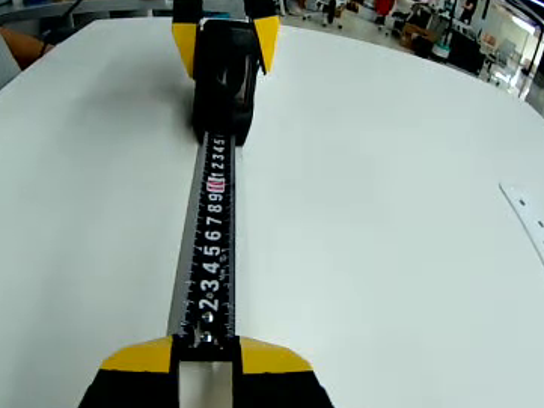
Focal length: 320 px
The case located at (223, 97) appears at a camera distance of 21.5 centimetres.
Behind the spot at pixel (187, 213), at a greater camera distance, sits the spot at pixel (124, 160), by 2.9 centimetres.
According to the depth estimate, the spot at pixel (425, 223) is 22.5 centimetres from the camera.
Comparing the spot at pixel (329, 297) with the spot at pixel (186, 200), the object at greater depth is the spot at pixel (186, 200).
